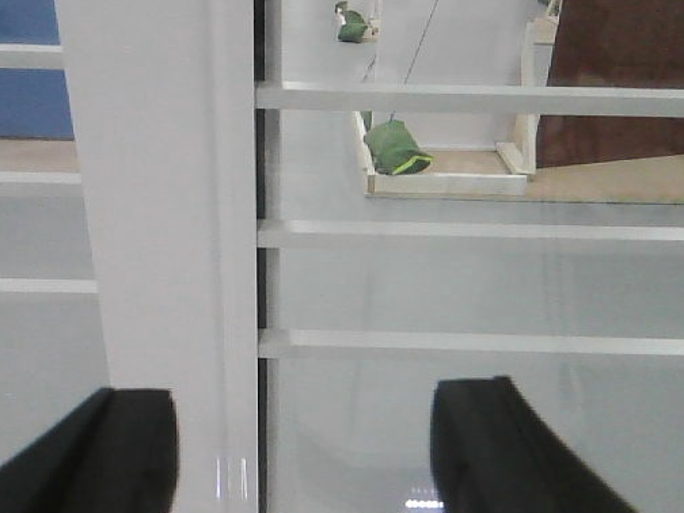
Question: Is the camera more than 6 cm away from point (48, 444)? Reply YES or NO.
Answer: YES

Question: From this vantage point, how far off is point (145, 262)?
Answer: About 31.7 cm

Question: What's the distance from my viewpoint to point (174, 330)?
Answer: About 33.6 cm

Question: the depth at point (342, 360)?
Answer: About 36.8 cm

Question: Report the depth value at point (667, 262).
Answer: About 34.3 cm

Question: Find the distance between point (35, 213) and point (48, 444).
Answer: About 31.3 cm

